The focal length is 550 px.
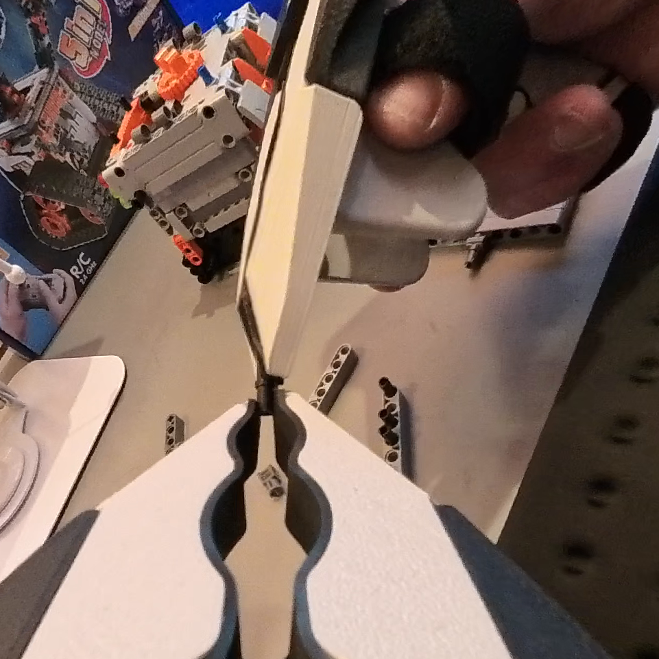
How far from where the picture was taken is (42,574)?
0.071 m

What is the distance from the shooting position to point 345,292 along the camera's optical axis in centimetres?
31.3

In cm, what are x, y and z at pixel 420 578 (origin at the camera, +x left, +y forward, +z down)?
(-1.3, 7.6, 3.7)

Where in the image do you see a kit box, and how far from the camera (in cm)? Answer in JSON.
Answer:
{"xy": [10, 86], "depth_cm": 43.9}

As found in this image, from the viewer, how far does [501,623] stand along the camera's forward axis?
70 mm

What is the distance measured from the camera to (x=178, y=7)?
1.973 feet

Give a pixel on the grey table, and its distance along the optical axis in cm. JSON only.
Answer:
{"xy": [466, 371], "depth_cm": 24.2}

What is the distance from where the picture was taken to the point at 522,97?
0.188 meters

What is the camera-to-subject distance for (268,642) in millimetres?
200

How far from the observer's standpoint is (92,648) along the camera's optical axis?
0.196ft

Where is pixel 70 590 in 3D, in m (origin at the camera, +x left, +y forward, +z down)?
(0.037, 0.069, 0.037)

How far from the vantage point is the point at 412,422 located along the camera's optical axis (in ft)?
0.782
